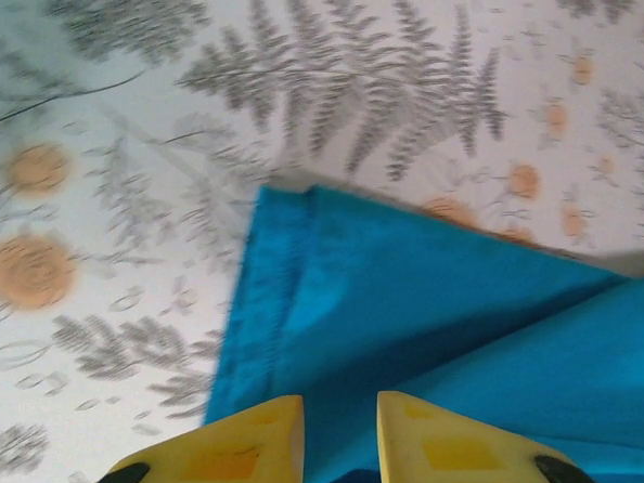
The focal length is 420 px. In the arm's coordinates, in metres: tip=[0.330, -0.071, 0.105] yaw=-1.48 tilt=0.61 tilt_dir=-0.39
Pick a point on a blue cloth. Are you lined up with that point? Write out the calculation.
Blue cloth: pixel (364, 298)
Going straight down, the gripper lands at: (276, 360)
Error right in the picture ≈ 0.039 m
Error up in the picture ≈ 0.025 m
Picture right, in the arm's axes = (cos(yaw), sin(yaw)) = (cos(-1.48), sin(-1.48)) = (0.091, -0.996)
Picture up, in the arm's axes = (-sin(yaw), cos(yaw)) = (0.996, 0.091)
Move = error right * picture right + error up * picture up = 0.039 * (0.091, -0.996) + 0.025 * (0.996, 0.091) = (0.028, -0.037) m
Target = tip + move = (0.330, -0.071) + (0.028, -0.037) = (0.358, -0.108) m
Distance to move = sqrt(0.028^2 + (-0.037)^2) = 0.046 m
Lined up (within 0.02 m)? 0.046 >= 0.02, so no
